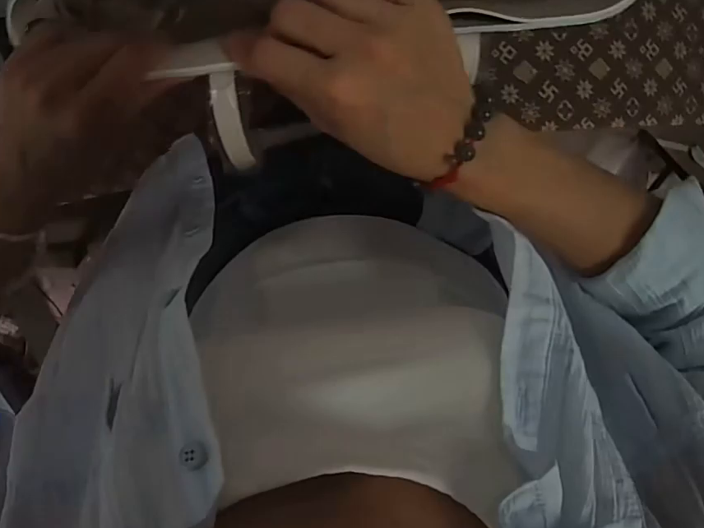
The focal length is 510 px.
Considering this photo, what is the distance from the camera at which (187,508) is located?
15.9 centimetres

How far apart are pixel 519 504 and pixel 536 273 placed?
9.6 cm

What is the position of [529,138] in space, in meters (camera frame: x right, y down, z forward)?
(0.092, -0.064, 0.243)

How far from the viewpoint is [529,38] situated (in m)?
0.48

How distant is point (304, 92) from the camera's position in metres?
0.21

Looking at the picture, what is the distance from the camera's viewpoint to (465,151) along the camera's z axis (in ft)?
0.77

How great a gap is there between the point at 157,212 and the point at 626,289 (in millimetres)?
328

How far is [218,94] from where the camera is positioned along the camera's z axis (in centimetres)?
25.7

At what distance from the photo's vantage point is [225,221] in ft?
1.36

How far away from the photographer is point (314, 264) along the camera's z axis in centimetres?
30.9

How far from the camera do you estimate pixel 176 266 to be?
0.28m

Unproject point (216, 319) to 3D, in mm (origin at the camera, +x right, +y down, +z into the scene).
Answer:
(-88, 36, 321)

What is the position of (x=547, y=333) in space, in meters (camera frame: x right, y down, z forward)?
(0.078, 0.027, 0.190)

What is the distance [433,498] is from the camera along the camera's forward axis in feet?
0.53
